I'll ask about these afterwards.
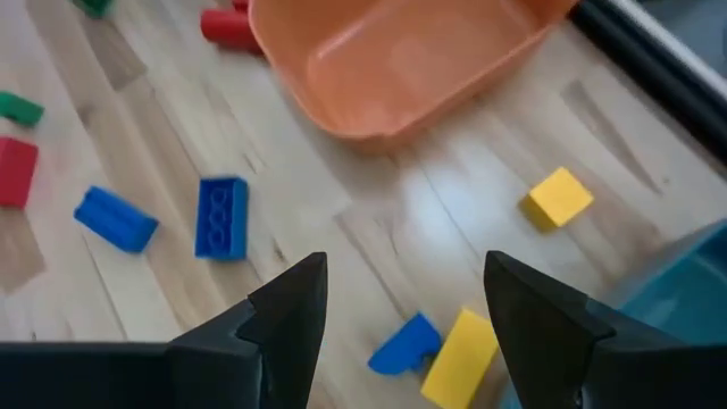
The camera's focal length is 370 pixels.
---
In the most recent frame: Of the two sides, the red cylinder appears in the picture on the left.
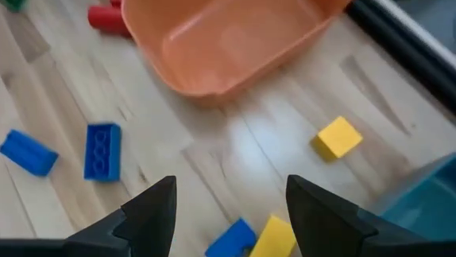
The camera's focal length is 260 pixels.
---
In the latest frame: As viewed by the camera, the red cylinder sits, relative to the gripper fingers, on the left.
